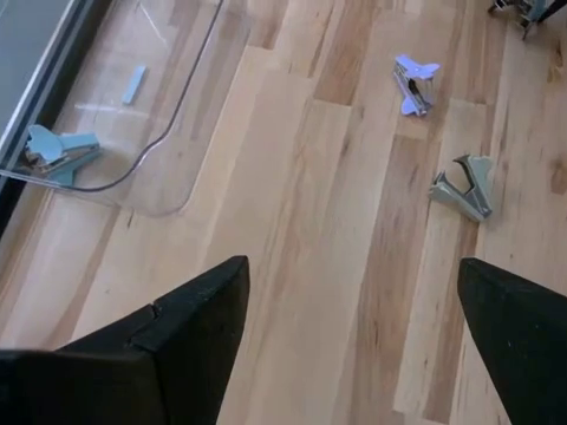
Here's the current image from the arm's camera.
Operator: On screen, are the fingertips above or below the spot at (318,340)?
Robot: Above
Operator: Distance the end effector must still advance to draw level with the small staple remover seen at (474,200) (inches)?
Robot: 8.3 in
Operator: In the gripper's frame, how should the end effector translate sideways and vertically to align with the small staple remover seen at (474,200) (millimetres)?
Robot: Right: 117 mm, down: 42 mm
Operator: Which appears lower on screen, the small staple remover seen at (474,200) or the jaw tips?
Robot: The jaw tips
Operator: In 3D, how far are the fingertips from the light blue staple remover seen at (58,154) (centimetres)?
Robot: 31.2 cm
